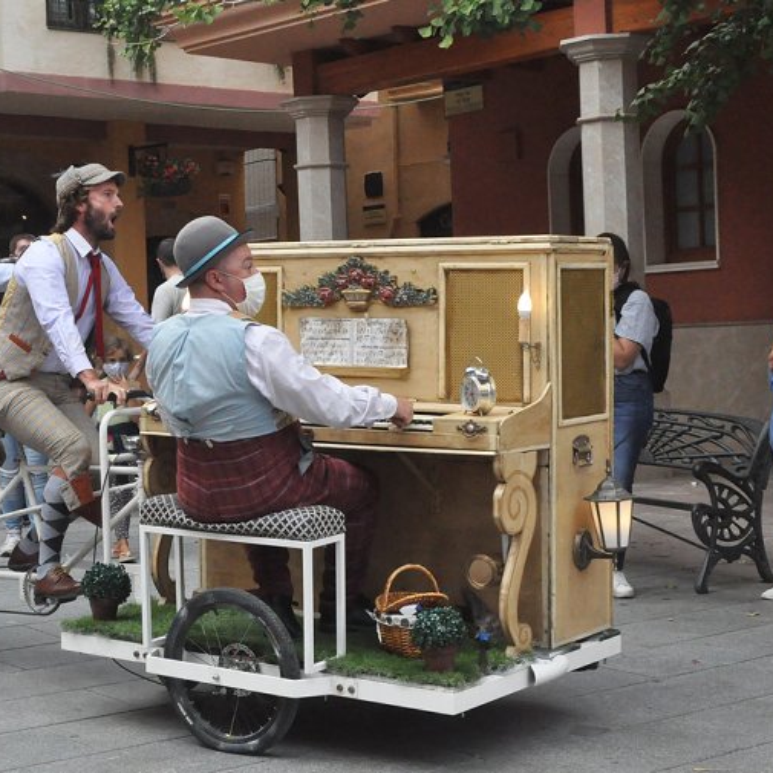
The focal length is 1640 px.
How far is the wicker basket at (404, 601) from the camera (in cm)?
568.0
